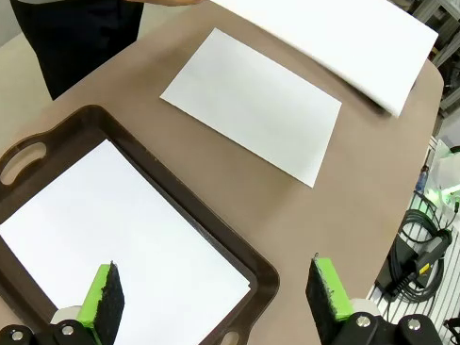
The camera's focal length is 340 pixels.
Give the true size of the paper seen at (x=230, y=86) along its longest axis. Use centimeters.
~29.6 cm

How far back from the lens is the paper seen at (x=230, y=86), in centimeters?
~59.6 cm

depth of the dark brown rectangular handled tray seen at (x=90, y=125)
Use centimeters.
~49.6 cm

